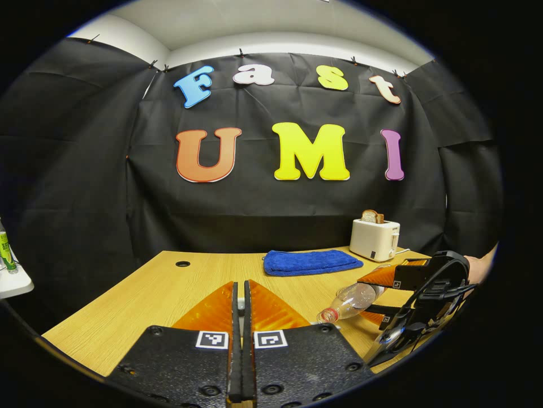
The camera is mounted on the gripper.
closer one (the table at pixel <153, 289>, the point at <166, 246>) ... the table at pixel <153, 289>
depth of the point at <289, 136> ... 75.1cm
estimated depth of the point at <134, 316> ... 21.6cm
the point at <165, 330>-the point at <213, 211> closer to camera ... the point at <165, 330>
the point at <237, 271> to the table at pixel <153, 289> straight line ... 28.0cm
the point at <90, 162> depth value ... 45.2cm
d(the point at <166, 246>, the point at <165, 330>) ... 82.3cm
